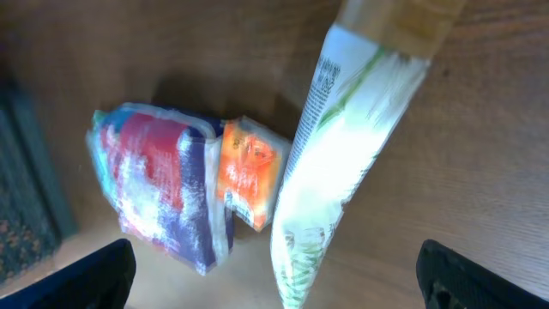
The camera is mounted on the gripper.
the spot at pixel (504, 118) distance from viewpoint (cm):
13.3
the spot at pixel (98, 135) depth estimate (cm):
25.8
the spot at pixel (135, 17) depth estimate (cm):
26.4
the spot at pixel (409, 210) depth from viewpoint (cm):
17.3
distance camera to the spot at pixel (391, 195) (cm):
17.7
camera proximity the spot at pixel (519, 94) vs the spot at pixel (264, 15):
spot at pixel (519, 94)
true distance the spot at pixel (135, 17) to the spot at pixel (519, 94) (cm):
29.8
